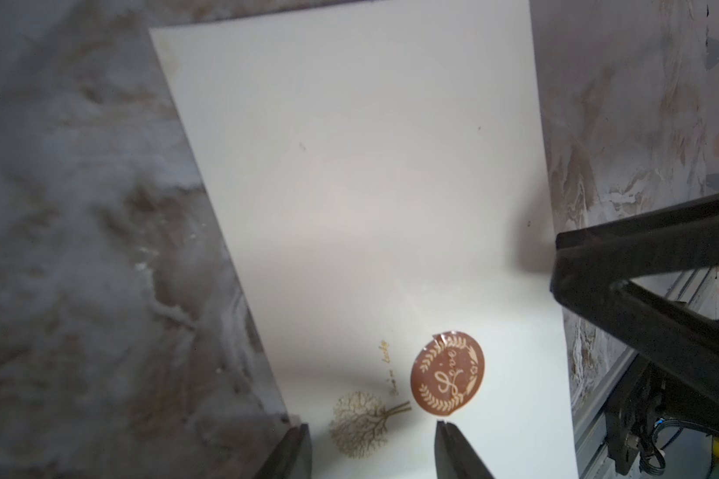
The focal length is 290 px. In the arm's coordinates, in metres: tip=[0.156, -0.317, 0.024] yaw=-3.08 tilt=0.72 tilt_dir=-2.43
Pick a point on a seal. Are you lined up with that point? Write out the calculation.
Seal: at (447, 373)
Where the gripper would land if it went straight down: (355, 422)
Error right in the image ≈ 0.040 m
Error up in the image ≈ 0.010 m
Image right, in the arm's axes = (cos(yaw), sin(yaw)) = (cos(-3.08), sin(-3.08)) = (-0.998, -0.062)
Image up, in the arm's axes = (-sin(yaw), cos(yaw)) = (0.062, -0.998)
Move = error right × image right + error up × image up = 0.040 × (-0.998, -0.062) + 0.010 × (0.062, -0.998) = (-0.039, -0.012) m
Goal = tip + move = (0.156, -0.317) + (-0.039, -0.012) = (0.117, -0.329) m
Length of the move = √((-0.039)² + (-0.012)²) = 0.041 m
Lined up (within 0.02 m)? 0.041 ≥ 0.02, so no
